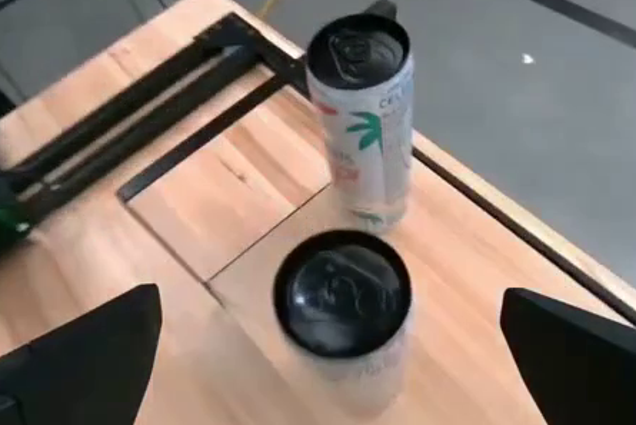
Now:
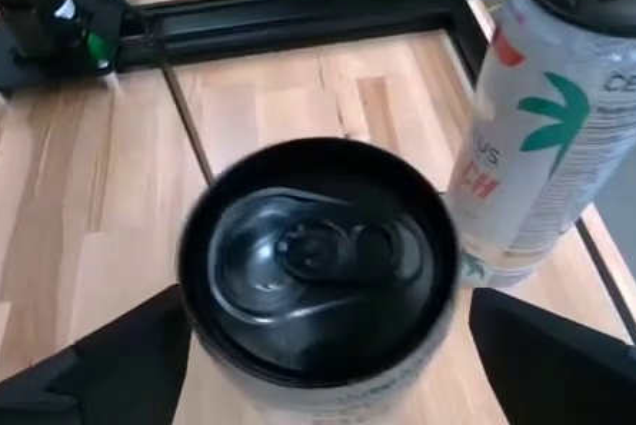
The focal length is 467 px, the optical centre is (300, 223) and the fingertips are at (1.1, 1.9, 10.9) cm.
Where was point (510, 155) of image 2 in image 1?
[357, 154]
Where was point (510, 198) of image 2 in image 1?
[370, 175]
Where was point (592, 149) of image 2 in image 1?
[393, 133]
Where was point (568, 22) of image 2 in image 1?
[347, 88]
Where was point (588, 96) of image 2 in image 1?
[375, 114]
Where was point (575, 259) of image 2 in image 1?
[427, 180]
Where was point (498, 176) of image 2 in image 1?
[356, 167]
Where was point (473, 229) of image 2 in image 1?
[361, 199]
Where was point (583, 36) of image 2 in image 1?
[359, 91]
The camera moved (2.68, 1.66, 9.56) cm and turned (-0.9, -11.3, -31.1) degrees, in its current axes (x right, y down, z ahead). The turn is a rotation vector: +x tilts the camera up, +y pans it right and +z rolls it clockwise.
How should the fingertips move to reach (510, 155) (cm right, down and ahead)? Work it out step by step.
Same point in image 1: (357, 154)
Lens distortion: small
With the camera's turn undone = (357, 154) rotated by (0.9, 11.3, 31.1) degrees = (481, 210)
Disparity in y = 210 − 155 = 55 px
Pixels from centre = 210 − 223 = -13 px
Depth = (focal length × move down − pixels from centre × move ahead) ÷ disparity = (467 × 1.66 − (-13) × 9.56) ÷ 55 = (775.22 − (-124.28)) ÷ 55 = 899.5 ÷ 55 = 16.4 cm
Right of the camera = (x − centre x) × depth ÷ focal length = (510 − 300) × 16.4 ÷ 467 = 7.4 cm
Down from the camera = (y − centre y) × depth ÷ focal length = (155 − 223) × 16.4 ÷ 467 = -2.4 cm
Offset = (right, down, depth) − fingertips = (7.4, -2.4, 16.4) − (1.1, 1.9, 10.9) = (6.3, -4.3, 5.5) cm
Is that point where the fingertips would close? no
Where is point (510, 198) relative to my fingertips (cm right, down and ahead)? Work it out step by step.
Same point in image 1: (370, 175)
Lens distortion: small
With the camera's turn undone = (370, 175) rotated by (0.9, 11.3, 31.1) degrees = (482, 236)
Disparity in y = 236 − 198 = 38 px
Pixels from centre = 236 − 223 = 13 px
Depth = (focal length × move down − pixels from centre × move ahead) ÷ disparity = (467 × 1.66 − 13 × 9.56) ÷ 38 = (775.22 − 124.28) ÷ 38 = 650.94 ÷ 38 = 17.1 cm
Right of the camera = (x − centre x) × depth ÷ focal length = (510 − 300) × 17.1 ÷ 467 = 7.7 cm
Down from the camera = (y − centre y) × depth ÷ focal length = (198 − 223) × 17.1 ÷ 467 = -0.9 cm
Offset = (right, down, depth) − fingertips = (7.7, -0.9, 17.1) − (1.1, 1.9, 10.9) = (6.6, -2.8, 6.2) cm
Is that point where the fingertips would close? no
